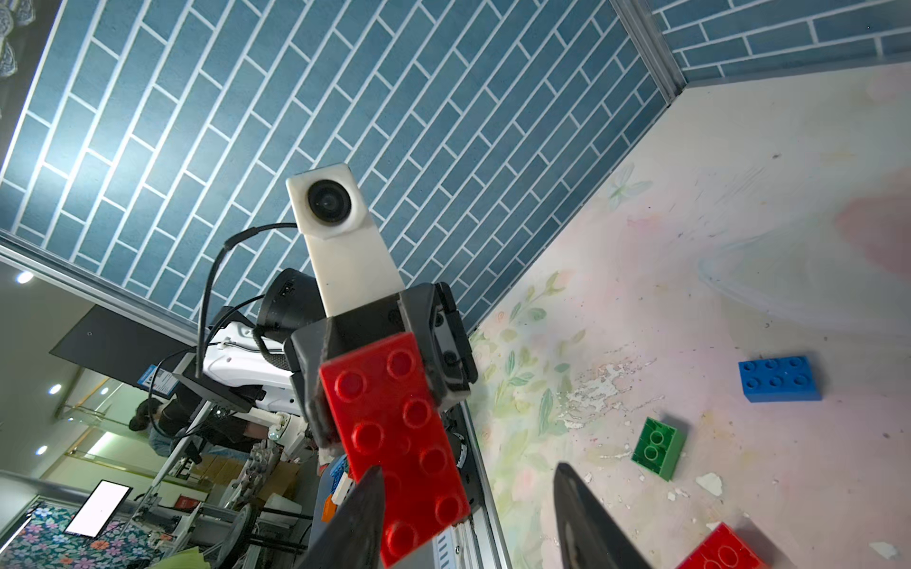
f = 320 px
### you're the gripper. is the red lego brick seen at (390, 441) less than 50 millimeters from your fingertips? Yes or no?
Yes.

### In the direction the gripper is pointing, how far off is the green brick seen at (659, 445)? Use a full sentence.
Depth-wise, along the approach, the green brick seen at (659, 445) lies in front of the fingers by 177 millimeters.

### Before grasping the green brick seen at (659, 445), does the gripper need to go left? Yes or no?
No.

